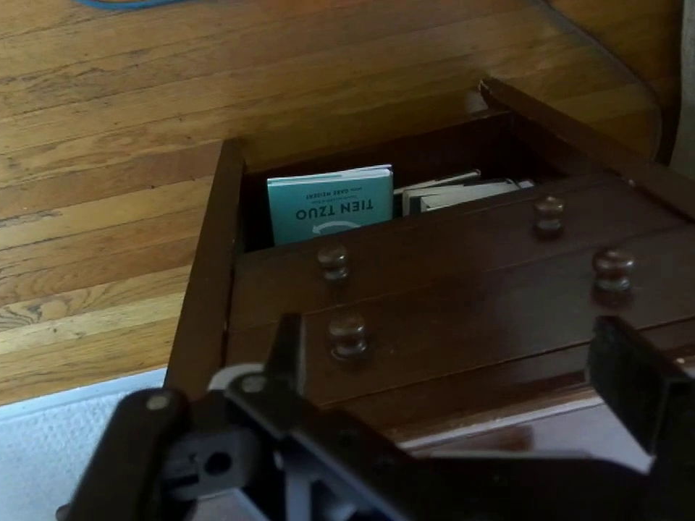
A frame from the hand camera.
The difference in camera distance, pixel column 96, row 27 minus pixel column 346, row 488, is 687 mm.
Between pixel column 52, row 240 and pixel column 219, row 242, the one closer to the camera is pixel column 219, row 242.
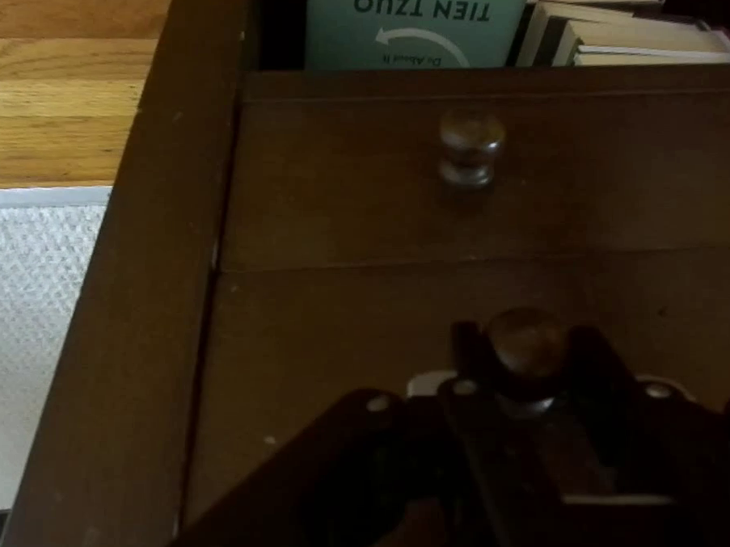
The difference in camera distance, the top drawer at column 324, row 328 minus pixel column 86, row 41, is -515 mm.
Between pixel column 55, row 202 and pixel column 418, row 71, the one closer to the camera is pixel column 418, row 71.
